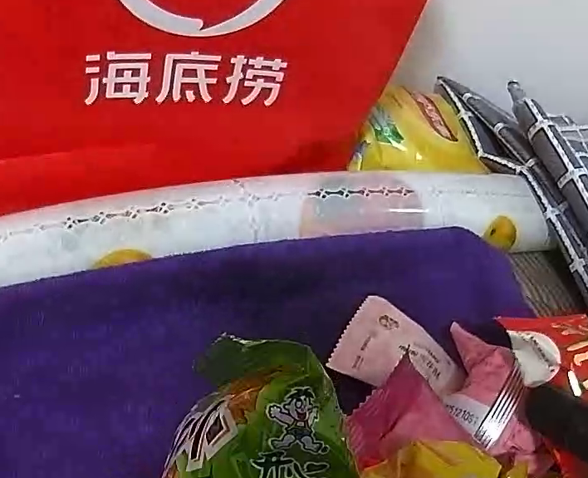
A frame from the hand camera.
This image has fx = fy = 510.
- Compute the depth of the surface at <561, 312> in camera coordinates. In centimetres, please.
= 34.3
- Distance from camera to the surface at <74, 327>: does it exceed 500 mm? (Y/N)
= N.
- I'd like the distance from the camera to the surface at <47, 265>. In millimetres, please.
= 190
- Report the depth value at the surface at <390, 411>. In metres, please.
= 0.164
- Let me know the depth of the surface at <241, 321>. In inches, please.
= 9.2
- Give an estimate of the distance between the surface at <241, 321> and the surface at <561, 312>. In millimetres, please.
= 249
